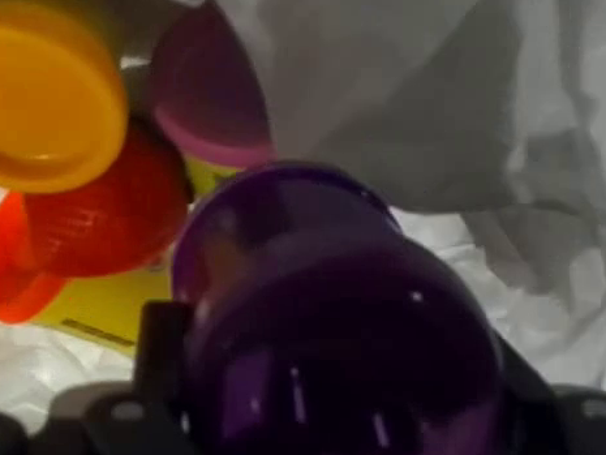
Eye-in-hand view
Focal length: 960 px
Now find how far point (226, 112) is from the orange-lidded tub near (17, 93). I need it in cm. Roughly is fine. Looks like 5 centimetres.
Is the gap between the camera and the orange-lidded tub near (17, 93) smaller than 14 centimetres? No
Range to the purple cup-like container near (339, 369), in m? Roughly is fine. Looks like 0.14 metres.
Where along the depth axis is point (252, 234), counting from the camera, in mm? About 152 millimetres.
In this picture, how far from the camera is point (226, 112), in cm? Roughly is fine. The depth is 23 centimetres.
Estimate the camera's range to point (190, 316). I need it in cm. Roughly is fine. Estimated at 16 centimetres.
